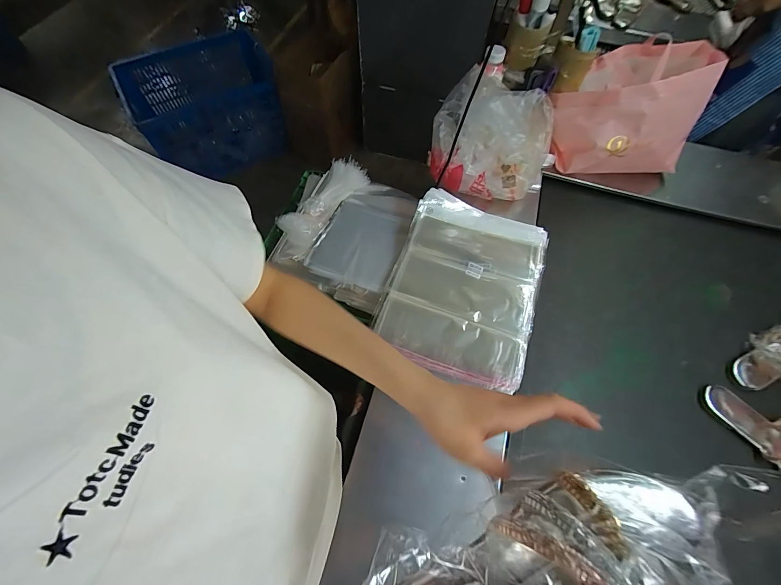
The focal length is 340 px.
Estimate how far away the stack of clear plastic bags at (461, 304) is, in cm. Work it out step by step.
Opposite edges: (500, 216), (442, 376)
Actual span: about 34.4 cm
Span in pixels = sqrt((500 - 442)^2 + (376 - 216)^2) = 170 px
Distance = focal length * actual span / span in pixels = 340 * 34.4 / 170 = 68.8 cm
